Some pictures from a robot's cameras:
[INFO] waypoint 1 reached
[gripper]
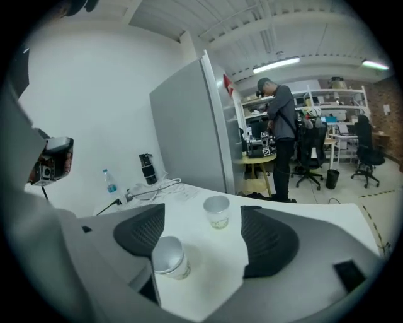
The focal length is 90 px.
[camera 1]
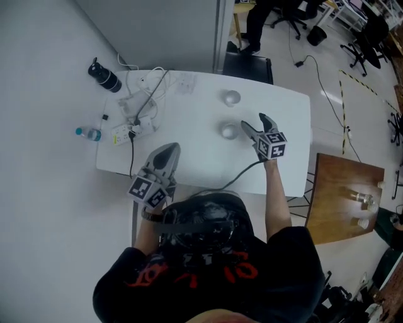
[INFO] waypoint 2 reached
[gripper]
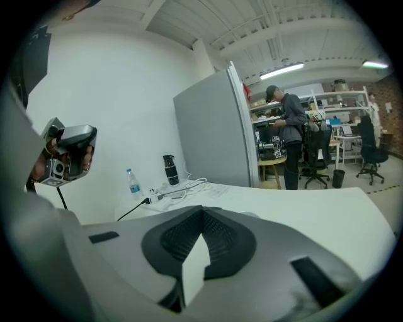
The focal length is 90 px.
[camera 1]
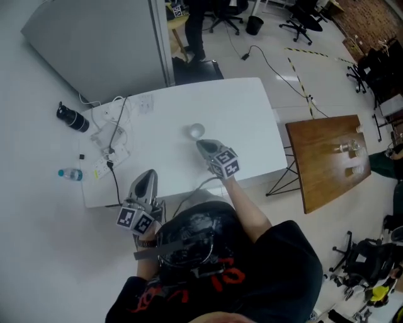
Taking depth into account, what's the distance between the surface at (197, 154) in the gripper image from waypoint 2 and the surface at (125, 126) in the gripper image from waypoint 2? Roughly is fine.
about 0.58 m
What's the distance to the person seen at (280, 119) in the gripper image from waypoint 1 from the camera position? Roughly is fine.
about 0.83 m
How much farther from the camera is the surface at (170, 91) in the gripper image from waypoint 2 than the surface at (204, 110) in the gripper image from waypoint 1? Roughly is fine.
0.37 m
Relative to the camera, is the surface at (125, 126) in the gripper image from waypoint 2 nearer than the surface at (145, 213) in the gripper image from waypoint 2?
no
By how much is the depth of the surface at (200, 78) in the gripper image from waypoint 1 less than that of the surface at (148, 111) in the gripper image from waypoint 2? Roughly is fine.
0.26 m
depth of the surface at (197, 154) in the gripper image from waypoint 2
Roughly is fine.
about 0.74 m
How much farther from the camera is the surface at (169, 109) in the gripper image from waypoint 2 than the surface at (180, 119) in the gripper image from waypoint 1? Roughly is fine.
0.27 m
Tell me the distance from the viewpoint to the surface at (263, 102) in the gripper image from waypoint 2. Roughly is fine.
about 2.27 m
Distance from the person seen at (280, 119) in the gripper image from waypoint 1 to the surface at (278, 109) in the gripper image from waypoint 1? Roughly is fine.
about 0.13 m
